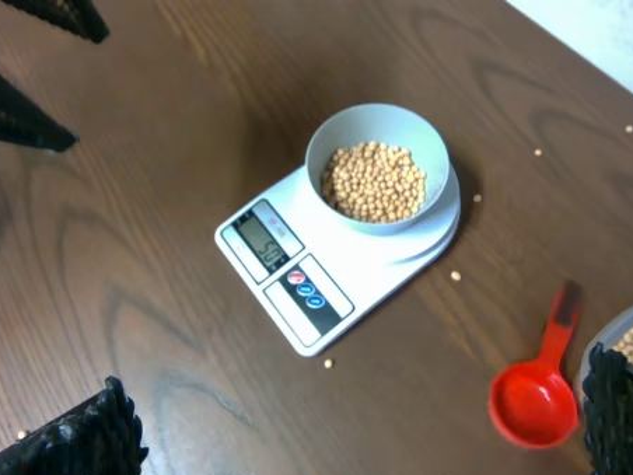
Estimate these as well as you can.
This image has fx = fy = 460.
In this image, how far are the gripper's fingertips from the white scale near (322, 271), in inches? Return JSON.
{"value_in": 12.4}

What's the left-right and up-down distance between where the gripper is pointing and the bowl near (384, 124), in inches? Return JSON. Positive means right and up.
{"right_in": 1.3, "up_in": 0.1}

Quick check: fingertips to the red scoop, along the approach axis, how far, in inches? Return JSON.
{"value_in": 8.2}

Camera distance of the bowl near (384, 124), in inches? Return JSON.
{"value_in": 16.2}

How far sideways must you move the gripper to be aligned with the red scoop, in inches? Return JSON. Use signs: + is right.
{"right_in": 6.0}

